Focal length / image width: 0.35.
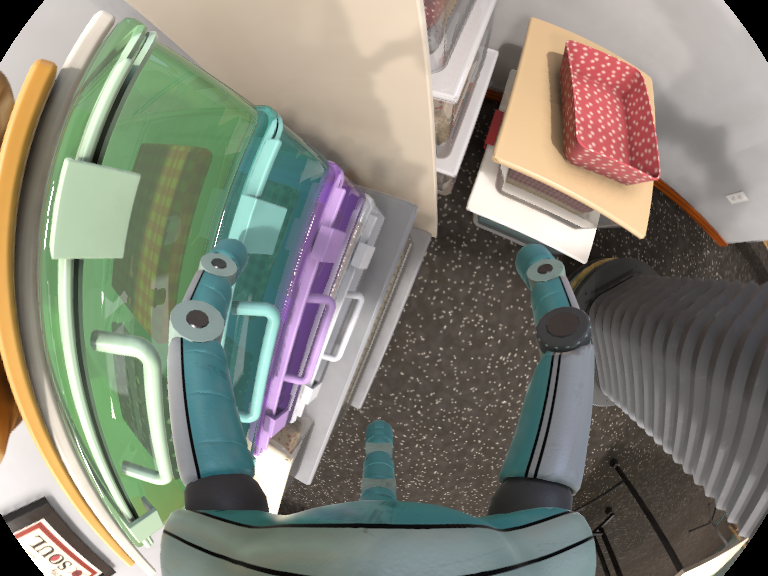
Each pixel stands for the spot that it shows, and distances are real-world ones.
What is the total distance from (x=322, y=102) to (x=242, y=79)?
0.17 metres

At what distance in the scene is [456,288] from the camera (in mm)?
1042

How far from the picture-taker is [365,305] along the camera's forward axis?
0.44 metres

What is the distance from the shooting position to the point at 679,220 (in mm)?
721

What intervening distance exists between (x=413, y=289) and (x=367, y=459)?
0.96 metres

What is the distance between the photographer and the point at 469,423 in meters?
1.06

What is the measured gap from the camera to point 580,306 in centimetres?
70.3

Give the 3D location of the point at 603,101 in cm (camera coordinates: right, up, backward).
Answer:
(45.0, 38.2, -32.1)

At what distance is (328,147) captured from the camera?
1.823 ft

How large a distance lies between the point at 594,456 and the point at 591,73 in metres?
1.60

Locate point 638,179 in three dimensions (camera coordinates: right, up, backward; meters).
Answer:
(0.431, 0.184, -0.281)

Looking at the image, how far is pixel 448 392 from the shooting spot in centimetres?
107.4

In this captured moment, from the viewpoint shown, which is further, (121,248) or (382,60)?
(382,60)

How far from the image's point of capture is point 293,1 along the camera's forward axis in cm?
15.3

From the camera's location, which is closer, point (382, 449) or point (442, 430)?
point (382, 449)

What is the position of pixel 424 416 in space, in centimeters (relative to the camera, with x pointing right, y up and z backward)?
(18.3, -57.9, -110.7)

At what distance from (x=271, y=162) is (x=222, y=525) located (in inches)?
6.39

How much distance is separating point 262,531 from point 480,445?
1331mm

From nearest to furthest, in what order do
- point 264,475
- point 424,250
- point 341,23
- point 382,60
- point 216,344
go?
point 216,344
point 341,23
point 382,60
point 264,475
point 424,250

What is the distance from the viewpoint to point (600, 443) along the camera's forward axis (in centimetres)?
89.2

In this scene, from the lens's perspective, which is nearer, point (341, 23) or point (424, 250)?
point (341, 23)

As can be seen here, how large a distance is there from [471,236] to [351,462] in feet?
4.16

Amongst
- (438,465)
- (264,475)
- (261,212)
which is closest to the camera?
(261,212)
